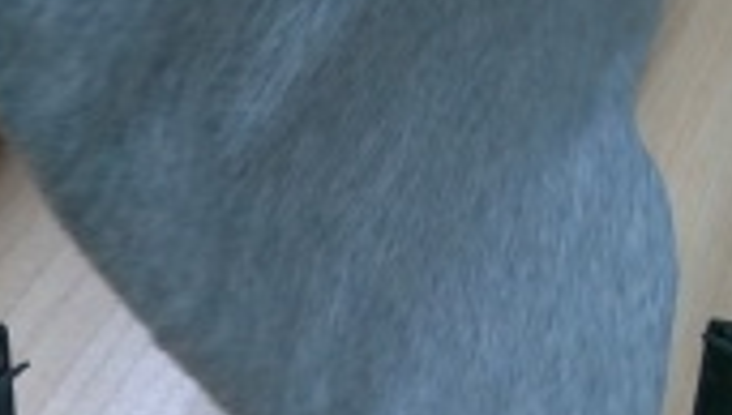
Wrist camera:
Q: what is distance of the spot at (699, 100) to the camera
Give it in centimetres. Reply in plain English.
A: That's 27.1 cm.
Q: what is distance of the spot at (657, 246) to the camera
Give it in centimetres. Reply in plain English.
A: That's 23.1 cm.
Q: what is distance of the spot at (49, 288) to the camera
Give it in centimetres. Reply in plain English.
A: That's 19.4 cm.
Q: what is distance of the spot at (704, 151) to the camera
Give it in centimetres. Reply in plain English.
A: That's 25.9 cm.
Q: what is distance of the spot at (691, 250) to the camera
Give it in centimetres. Reply in plain English.
A: That's 23.9 cm.
Q: what is distance of the spot at (657, 203) to the camera
Give it in centimetres. Reply in plain English.
A: That's 23.9 cm.
Q: Check whether the distance from the camera to the spot at (32, 194) is below 30 cm. Return a boolean.
A: true
Q: Kindly provide the distance between the spot at (691, 250) and the spot at (32, 194). Give it in centimetres. Reply in plain English.
A: 15.9 cm or so.
